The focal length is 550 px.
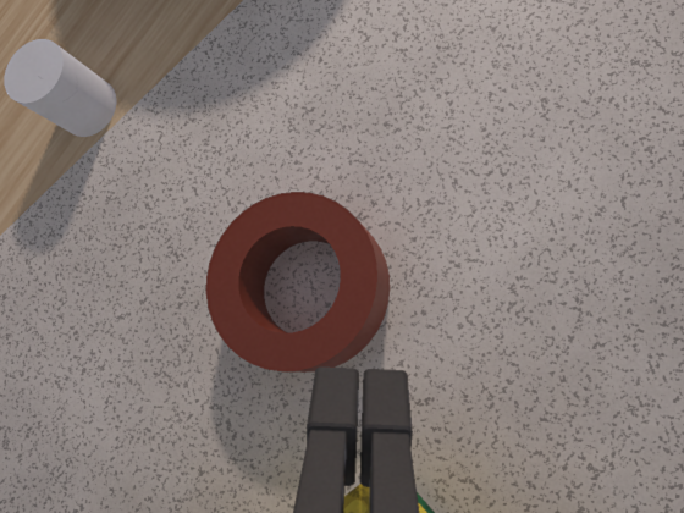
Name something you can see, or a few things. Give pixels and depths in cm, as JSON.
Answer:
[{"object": "cylinder", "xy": [60, 88], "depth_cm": 19.4}]

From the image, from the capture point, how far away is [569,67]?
0.563 ft

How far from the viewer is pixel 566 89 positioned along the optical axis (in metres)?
0.17

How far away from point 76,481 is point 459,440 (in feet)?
0.43

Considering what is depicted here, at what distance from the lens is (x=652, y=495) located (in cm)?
14.1

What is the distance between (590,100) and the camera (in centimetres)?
16.8

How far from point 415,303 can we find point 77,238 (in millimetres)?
131

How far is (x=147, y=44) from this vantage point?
0.725 feet

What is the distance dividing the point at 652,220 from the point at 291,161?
0.12 meters

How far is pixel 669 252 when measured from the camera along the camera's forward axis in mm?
152

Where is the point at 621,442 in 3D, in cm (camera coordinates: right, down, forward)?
(7.6, 5.0, 14.6)

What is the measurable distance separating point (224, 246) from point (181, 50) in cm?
9.3

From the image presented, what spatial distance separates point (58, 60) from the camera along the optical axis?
194 millimetres

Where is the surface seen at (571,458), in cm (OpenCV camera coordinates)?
(6.3, 5.6, 14.8)

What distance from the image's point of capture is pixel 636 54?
0.547 ft
